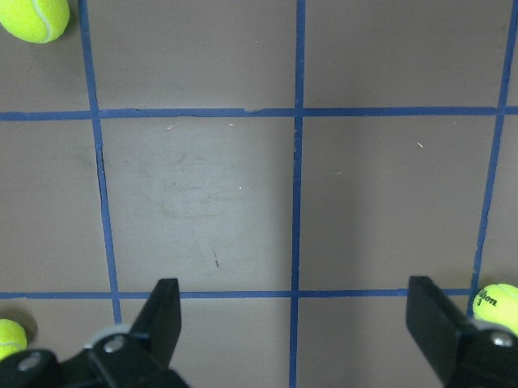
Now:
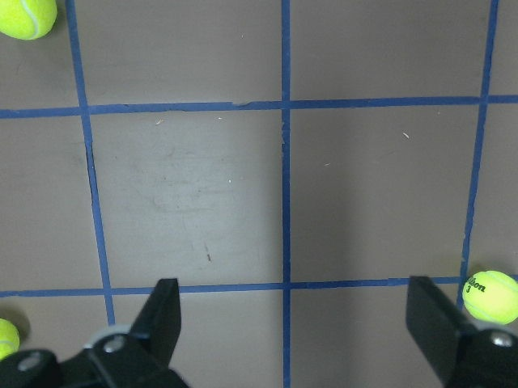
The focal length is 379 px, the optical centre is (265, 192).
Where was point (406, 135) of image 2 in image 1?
[420, 145]
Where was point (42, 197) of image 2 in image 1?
[51, 200]
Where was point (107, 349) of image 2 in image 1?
on the gripper
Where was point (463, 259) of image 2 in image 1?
[474, 272]
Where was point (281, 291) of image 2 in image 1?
[289, 299]
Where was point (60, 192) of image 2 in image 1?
[69, 196]
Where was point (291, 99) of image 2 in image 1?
[304, 106]
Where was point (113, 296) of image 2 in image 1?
[121, 300]
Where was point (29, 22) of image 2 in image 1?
[42, 25]
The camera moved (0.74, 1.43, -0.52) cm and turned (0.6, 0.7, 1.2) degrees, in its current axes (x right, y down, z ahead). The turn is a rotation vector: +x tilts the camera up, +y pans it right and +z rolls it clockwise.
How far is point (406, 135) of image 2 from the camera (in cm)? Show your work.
Match in image 1: (420, 145)
Lens distortion: small
Without the rotation = (420, 145) rotated by (-0.6, -0.7, -1.2) degrees = (413, 146)
Disparity in y = 146 - 135 = 11 px
Pixels from centre = 146 - 192 = -46 px
Depth = (focal length · move down - pixels from centre · move ahead) / disparity = (379 · 1.43 - (-46) · (-0.52)) / 11 = (541.97 - 23.92) / 11 = 518.05 / 11 = 47.1 cm
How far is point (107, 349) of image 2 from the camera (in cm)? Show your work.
Match in image 1: it moves with the camera, so can't triangulate
Depth by eye ≈ 9.6 cm
